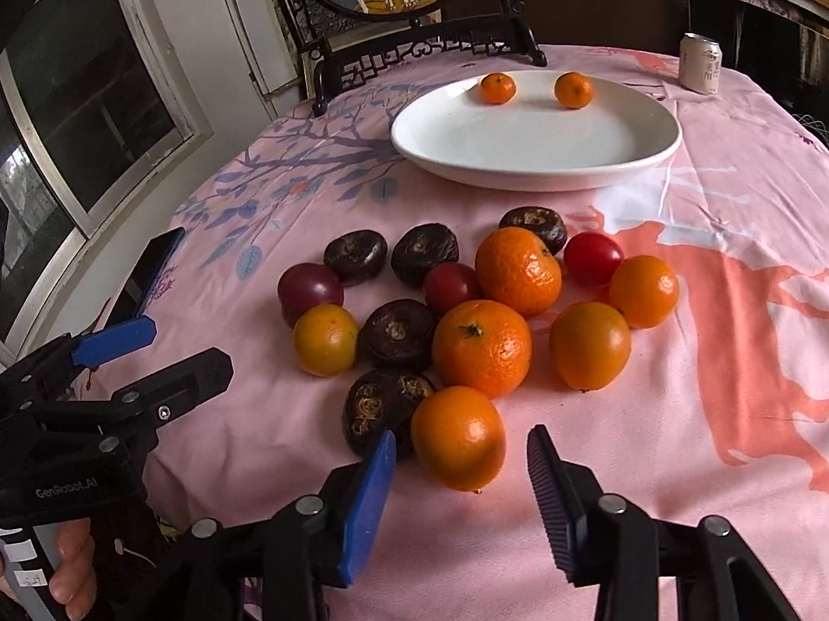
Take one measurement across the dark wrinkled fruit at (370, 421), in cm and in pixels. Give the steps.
True size ≈ 4.3 cm
Endpoints: (352, 451), (404, 369)
Apparent size = √((404 − 352)² + (451 − 369)²) = 97 px
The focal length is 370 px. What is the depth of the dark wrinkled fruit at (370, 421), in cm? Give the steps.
Distance from the camera = focal length × true size ÷ apparent size = 370 × 4.3 ÷ 97 = 16.4 cm
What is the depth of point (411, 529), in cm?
12.9
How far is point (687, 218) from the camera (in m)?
0.21
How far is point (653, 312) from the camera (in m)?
0.15
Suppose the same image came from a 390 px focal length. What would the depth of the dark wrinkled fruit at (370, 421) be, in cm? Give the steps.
Distance from the camera = focal length × true size ÷ apparent size = 390 × 4.3 ÷ 97 = 17.3 cm
